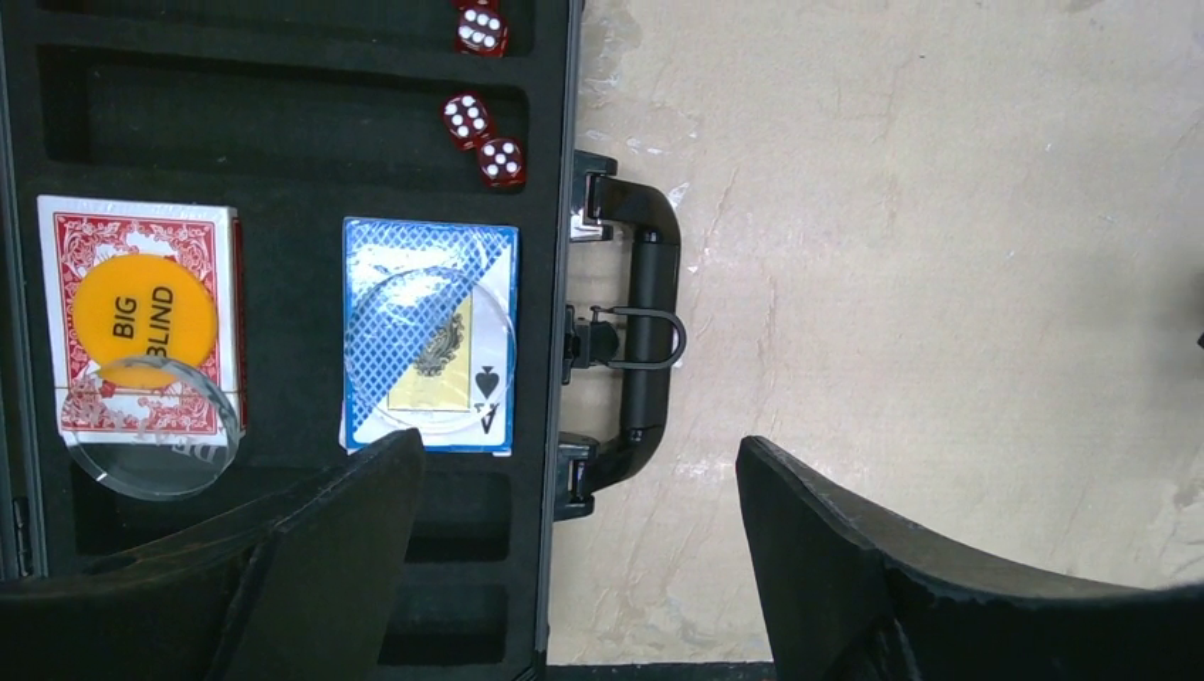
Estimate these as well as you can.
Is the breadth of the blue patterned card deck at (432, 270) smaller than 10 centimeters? yes
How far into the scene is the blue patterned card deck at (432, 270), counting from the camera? ~23.0 centimeters
